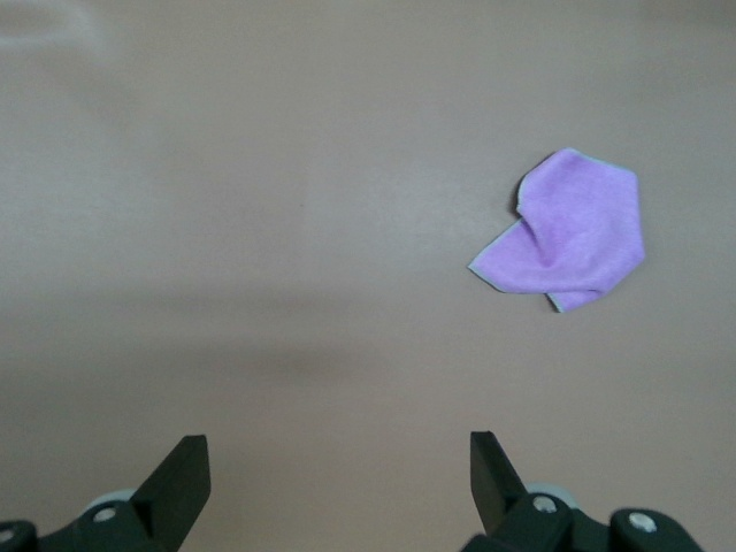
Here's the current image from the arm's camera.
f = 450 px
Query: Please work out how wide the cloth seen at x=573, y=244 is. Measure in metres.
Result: 0.182 m
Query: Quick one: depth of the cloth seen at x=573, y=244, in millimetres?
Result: 606 mm
